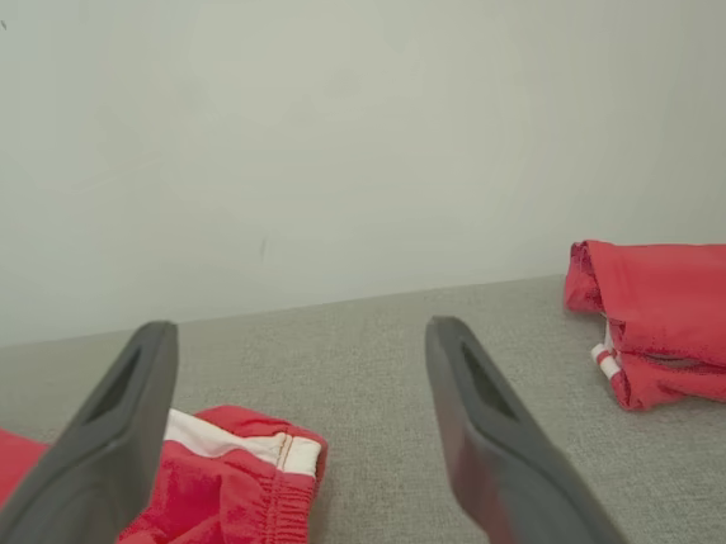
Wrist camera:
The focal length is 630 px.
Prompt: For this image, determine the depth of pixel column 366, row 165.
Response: ~59.4cm.

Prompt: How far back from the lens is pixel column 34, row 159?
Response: ~59.7cm.

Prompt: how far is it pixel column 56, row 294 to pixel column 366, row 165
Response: ~35.9cm.

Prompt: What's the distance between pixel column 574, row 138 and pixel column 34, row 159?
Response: ~51.2cm.

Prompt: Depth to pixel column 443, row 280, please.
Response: ~63.1cm.

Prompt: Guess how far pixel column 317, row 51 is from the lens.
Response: ~56.0cm.

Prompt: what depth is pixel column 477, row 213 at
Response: ~60.7cm.

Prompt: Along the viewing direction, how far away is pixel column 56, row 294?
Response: ~64.8cm.

